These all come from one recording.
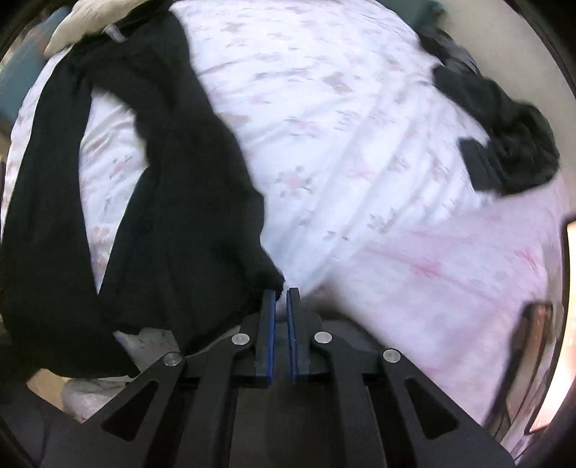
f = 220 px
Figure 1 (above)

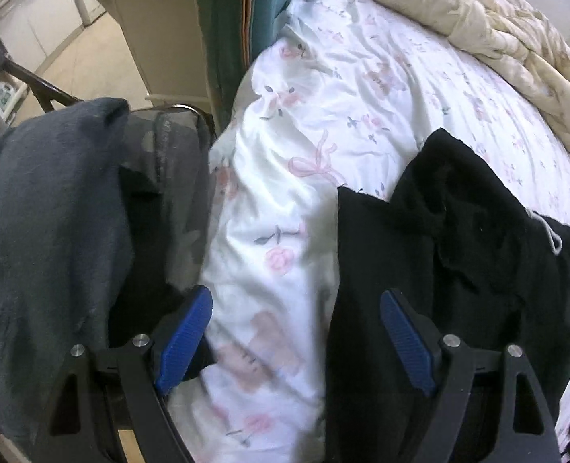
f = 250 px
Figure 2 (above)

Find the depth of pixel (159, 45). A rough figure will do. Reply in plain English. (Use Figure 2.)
Estimated at 0.40 metres.
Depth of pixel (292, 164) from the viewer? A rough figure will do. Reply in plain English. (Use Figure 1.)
Depth: 0.27 metres.
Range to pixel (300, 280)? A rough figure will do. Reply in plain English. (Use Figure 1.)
Pixel (300, 280) sits about 0.24 metres away.
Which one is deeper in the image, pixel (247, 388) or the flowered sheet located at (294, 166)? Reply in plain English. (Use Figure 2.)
The flowered sheet located at (294, 166).
